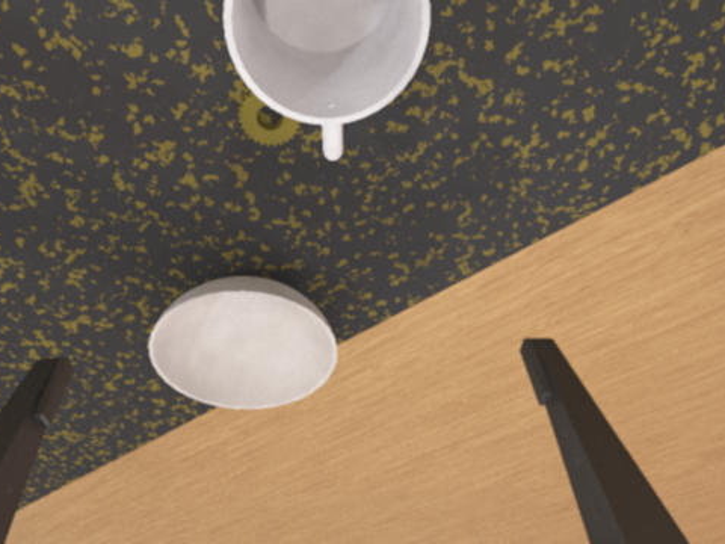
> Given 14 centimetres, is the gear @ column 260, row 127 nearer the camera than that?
no
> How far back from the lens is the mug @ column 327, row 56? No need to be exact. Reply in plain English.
Approximately 30 centimetres.
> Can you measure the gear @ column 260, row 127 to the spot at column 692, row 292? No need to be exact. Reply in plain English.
My estimate is 192 centimetres.
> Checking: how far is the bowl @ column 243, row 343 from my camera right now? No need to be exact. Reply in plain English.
Estimated at 47 centimetres.
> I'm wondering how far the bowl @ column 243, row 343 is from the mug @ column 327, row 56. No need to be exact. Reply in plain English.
Just about 27 centimetres.
